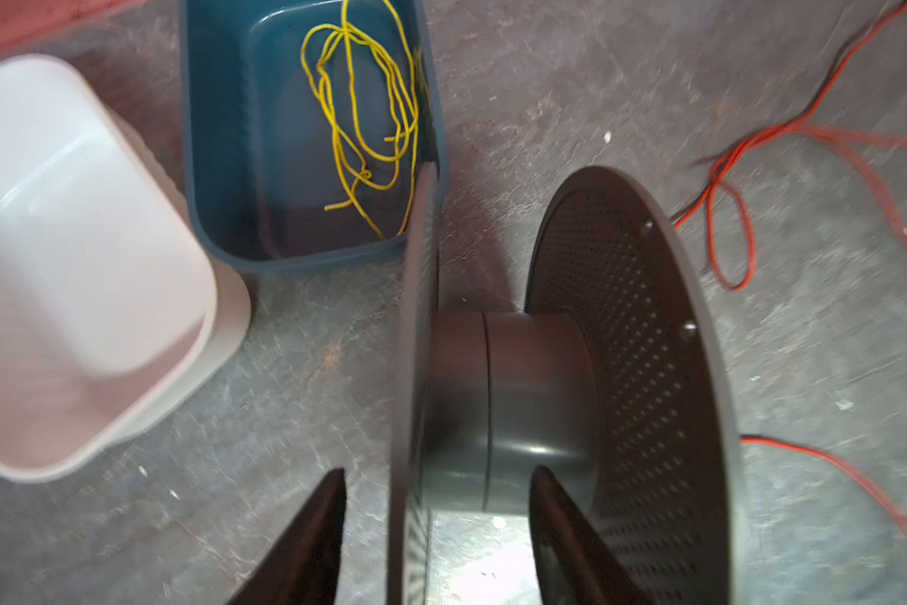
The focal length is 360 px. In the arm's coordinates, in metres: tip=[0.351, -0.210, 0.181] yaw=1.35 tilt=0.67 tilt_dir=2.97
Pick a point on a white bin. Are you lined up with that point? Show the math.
White bin: pixel (88, 313)
Where the gripper would land, going straight down: (434, 491)
Offset right in the image ≈ -0.277 m
Offset up in the image ≈ 0.068 m
Image right, in the arm's axes = (cos(yaw), sin(yaw)) = (cos(1.35), sin(1.35)) = (0.219, 0.976)
Image up, in the arm's axes = (-sin(yaw), cos(yaw)) = (-0.976, 0.219)
Move = offset right × image right + offset up × image up = -0.277 × (0.219, 0.976) + 0.068 × (-0.976, 0.219) = (-0.127, -0.255) m
Goal = tip + move = (0.351, -0.210) + (-0.127, -0.255) = (0.224, -0.465) m
Length of the move = √((-0.127)² + (-0.255)²) = 0.285 m
Lined up (within 0.02 m)? 0.285 ≥ 0.02, so no
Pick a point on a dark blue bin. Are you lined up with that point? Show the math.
Dark blue bin: pixel (262, 178)
Where the gripper would land, going straight down: (434, 491)
Offset right in the image ≈ -0.143 m
Offset up in the image ≈ 0.168 m
Image right, in the arm's axes = (cos(yaw), sin(yaw)) = (cos(1.35), sin(1.35)) = (0.219, 0.976)
Image up, in the arm's axes = (-sin(yaw), cos(yaw)) = (-0.976, 0.219)
Move = offset right × image right + offset up × image up = -0.143 × (0.219, 0.976) + 0.168 × (-0.976, 0.219) = (-0.195, -0.103) m
Goal = tip + move = (0.351, -0.210) + (-0.195, -0.103) = (0.156, -0.313) m
Length of the move = √((-0.195)² + (-0.103)²) = 0.221 m
Lined up (within 0.02 m)? 0.221 ≥ 0.02, so no
